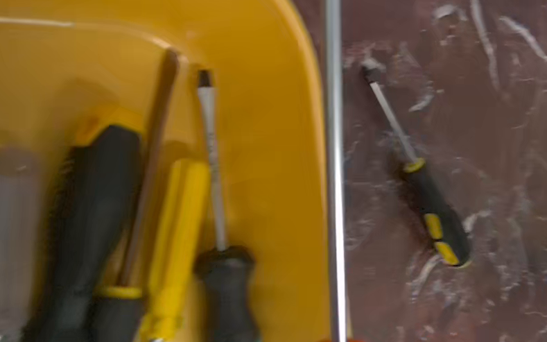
How much distance lies between the spot at (531, 32) and the spot at (274, 51), point to point? (Unit: cm) Digits only.
41.7
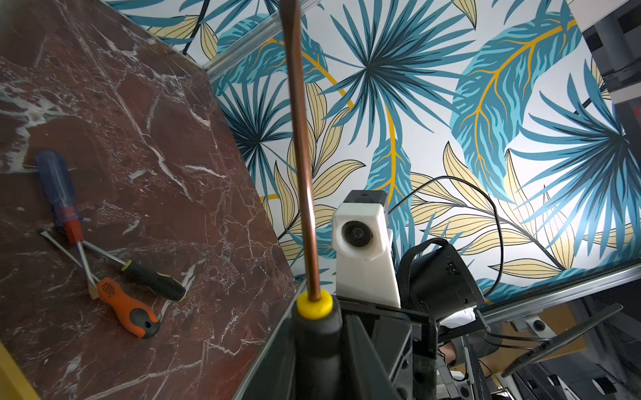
How much distance lies between the spot at (97, 88) and the spot at (157, 289), point to point? (Unit: cm) Digits only.
31.1
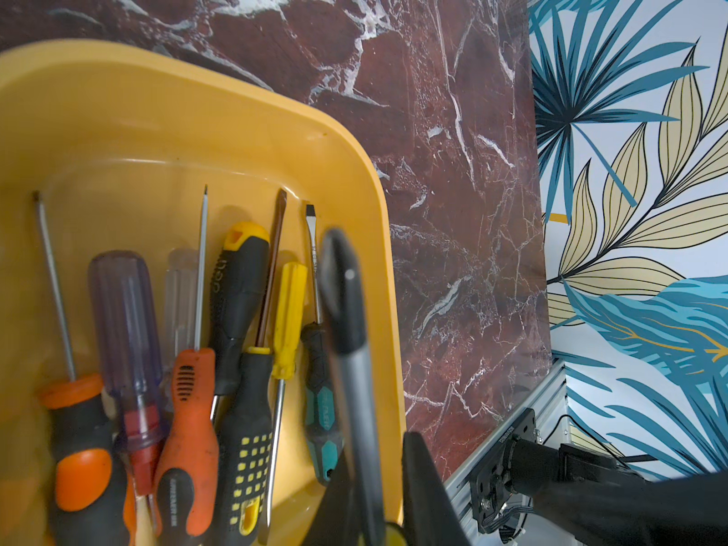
How much distance lies between the spot at (177, 467) and the spot at (83, 480), point to point? (Unit: cm) Digits only.
3.2
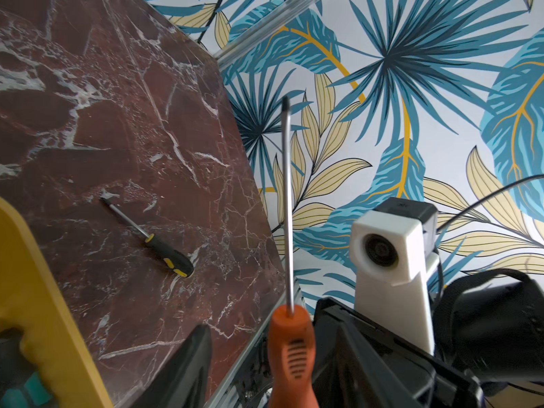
How much distance lies between the spot at (127, 28) and the spot at (274, 108), point to point? (Unit: cm) Digits only.
42.6
